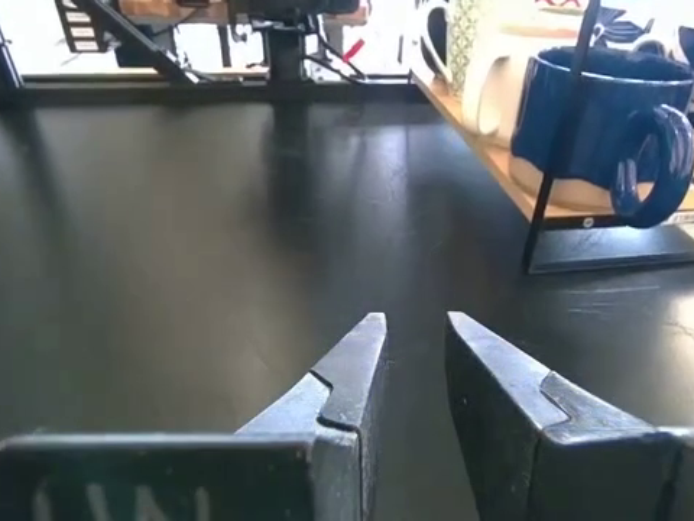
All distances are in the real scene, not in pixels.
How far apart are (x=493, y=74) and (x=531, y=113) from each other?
0.081 meters

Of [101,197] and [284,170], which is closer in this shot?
[101,197]

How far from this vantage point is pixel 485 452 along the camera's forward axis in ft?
0.261

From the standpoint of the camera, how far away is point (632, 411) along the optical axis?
22.4 centimetres

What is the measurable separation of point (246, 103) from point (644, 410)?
0.586 m

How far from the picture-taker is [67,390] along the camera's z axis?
24.1 centimetres

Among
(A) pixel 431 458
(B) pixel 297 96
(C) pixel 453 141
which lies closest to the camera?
(A) pixel 431 458

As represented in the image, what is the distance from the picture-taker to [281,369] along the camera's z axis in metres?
0.251

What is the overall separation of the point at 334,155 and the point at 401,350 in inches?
11.14

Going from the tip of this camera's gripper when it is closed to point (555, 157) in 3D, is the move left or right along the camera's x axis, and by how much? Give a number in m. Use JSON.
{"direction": "right", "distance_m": 0.107}

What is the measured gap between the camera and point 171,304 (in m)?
0.294

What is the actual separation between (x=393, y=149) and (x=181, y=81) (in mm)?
348

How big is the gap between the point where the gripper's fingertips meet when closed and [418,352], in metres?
0.157

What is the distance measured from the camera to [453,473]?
7.89 inches

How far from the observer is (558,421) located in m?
0.059

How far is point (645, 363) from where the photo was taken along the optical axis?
0.250 m

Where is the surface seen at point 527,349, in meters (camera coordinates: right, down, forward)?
(0.104, 0.051, 0.261)

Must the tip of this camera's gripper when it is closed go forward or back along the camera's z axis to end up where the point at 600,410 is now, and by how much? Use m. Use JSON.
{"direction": "back", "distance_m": 0.046}

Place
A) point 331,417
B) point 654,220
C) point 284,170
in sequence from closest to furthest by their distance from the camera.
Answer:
point 331,417 → point 654,220 → point 284,170

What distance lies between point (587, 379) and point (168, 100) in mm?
621

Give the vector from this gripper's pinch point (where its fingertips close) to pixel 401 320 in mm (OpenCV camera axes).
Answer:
(14, 17, 173)

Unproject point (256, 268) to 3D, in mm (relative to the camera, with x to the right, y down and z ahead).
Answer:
(-60, 5, 324)

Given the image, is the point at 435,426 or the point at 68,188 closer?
the point at 435,426

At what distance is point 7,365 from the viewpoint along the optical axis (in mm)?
254

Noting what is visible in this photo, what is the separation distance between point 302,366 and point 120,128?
439 mm

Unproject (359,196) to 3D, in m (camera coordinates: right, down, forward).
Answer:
(0.012, -0.057, 0.415)

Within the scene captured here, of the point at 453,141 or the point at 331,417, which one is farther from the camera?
the point at 453,141
